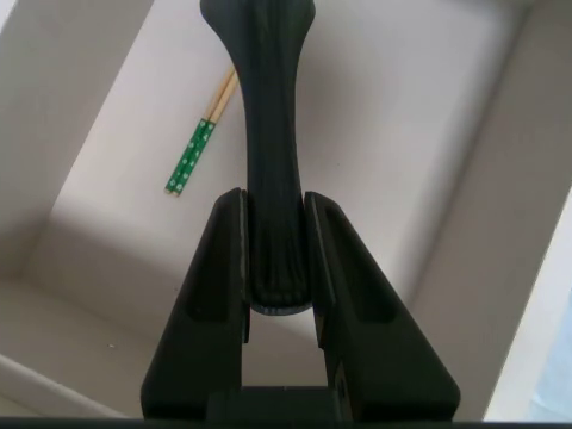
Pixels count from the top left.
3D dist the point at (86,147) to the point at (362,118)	26.3 centimetres
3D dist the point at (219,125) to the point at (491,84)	25.5 centimetres
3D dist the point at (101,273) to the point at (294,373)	19.4 centimetres
